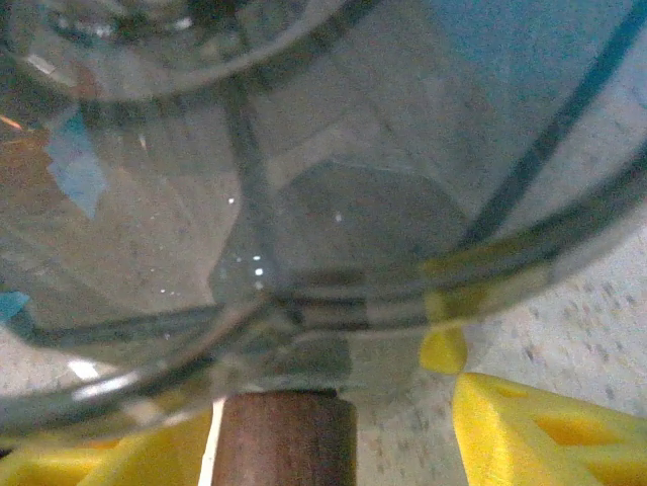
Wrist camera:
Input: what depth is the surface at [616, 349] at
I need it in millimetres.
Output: Maybe 106 mm.
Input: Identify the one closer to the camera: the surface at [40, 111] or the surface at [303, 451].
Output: It looks like the surface at [303, 451] is nearer.
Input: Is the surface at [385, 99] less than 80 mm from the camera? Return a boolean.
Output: False
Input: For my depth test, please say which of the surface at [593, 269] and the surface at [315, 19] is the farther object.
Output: The farther one is the surface at [315, 19].
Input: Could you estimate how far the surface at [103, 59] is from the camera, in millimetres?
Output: Maybe 231 mm.
